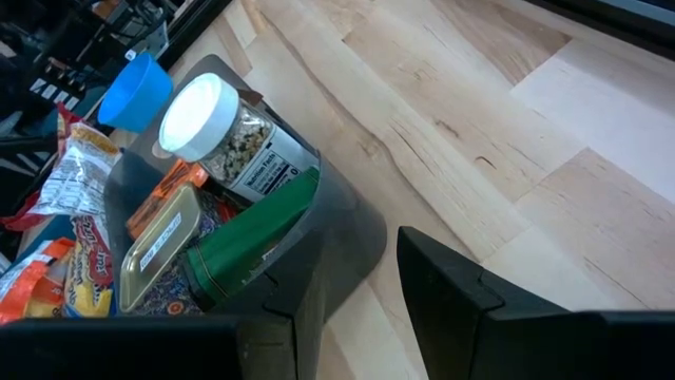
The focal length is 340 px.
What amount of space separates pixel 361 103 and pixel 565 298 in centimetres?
18.2

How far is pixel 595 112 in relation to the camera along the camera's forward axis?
16.7 centimetres

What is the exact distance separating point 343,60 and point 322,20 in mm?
79

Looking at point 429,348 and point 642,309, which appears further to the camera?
point 642,309

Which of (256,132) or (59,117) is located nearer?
(256,132)

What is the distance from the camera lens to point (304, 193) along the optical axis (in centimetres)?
16.3

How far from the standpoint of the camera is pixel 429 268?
0.078 m

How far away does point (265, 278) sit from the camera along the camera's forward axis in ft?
0.234

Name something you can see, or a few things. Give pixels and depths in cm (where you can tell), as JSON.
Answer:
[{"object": "flat olive-lidded tin", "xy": [159, 248], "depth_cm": 18.1}, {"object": "orange packet", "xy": [168, 189]}, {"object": "white lid", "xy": [215, 133], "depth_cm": 16.1}, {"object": "green cylindrical can", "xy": [253, 238], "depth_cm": 15.4}]

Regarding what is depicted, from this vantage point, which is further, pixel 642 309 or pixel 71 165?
pixel 71 165

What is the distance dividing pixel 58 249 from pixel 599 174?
1.419 ft

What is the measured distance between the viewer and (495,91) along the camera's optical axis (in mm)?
203

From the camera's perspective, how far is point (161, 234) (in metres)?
0.187

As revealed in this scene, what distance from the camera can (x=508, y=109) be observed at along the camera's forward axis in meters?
0.194

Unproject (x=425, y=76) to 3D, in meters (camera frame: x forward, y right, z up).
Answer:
(0.239, 0.063, 0.079)

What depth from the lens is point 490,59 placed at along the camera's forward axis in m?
0.214

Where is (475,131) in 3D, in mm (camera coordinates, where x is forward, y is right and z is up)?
(200, 82, 34)

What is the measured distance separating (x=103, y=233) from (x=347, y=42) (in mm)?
254
